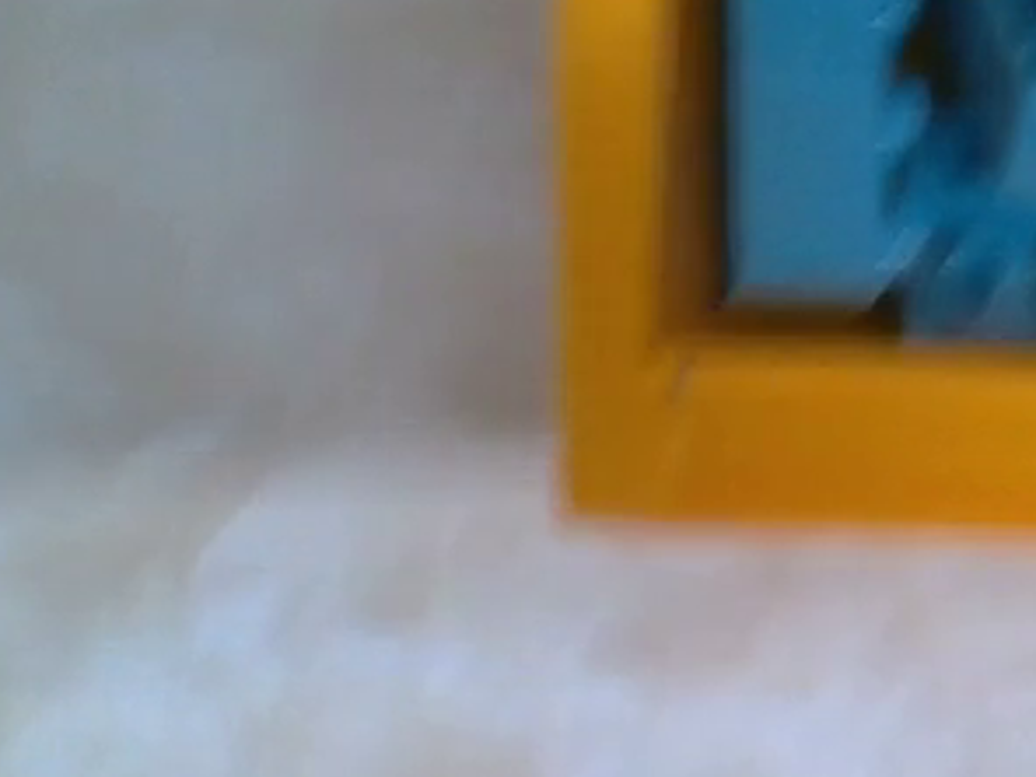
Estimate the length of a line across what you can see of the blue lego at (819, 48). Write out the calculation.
True size: about 2.2 cm
Edges: (730, 49), (905, 48)
Size in the image = sqrt((905 - 730)^2 + (49 - 48)^2) = 175 px
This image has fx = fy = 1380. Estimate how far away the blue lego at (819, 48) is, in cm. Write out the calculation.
Depth = focal length * true size / size in the image = 1380 * 2.2 / 175 = 17.3 cm
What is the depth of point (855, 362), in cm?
15.9
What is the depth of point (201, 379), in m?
0.199
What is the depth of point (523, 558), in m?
0.202
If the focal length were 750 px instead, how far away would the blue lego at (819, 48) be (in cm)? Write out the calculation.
Depth = focal length * true size / size in the image = 750 * 2.2 / 175 = 9.4 cm
